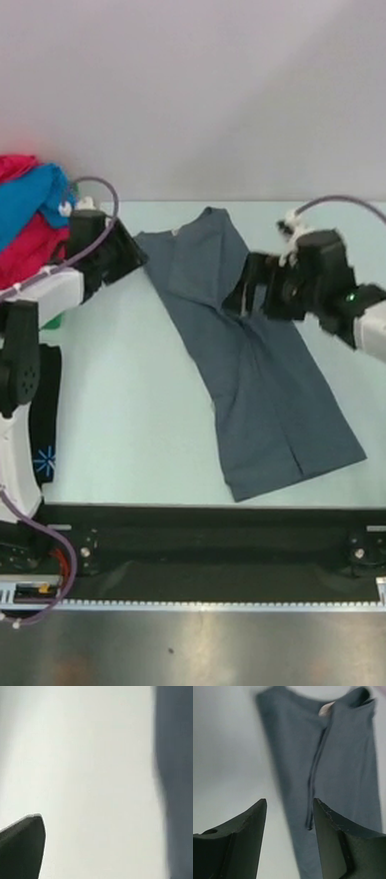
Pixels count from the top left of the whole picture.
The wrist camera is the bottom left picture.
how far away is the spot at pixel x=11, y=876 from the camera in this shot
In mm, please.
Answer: 109 millimetres.
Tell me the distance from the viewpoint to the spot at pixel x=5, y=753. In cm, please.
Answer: 45.9 centimetres.
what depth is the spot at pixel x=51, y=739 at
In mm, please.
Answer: 410 millimetres.
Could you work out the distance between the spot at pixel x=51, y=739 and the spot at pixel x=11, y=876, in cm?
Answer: 30.9 centimetres.
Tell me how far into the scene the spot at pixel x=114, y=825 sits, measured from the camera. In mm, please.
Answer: 353 millimetres.
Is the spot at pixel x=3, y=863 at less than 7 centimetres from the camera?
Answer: No.
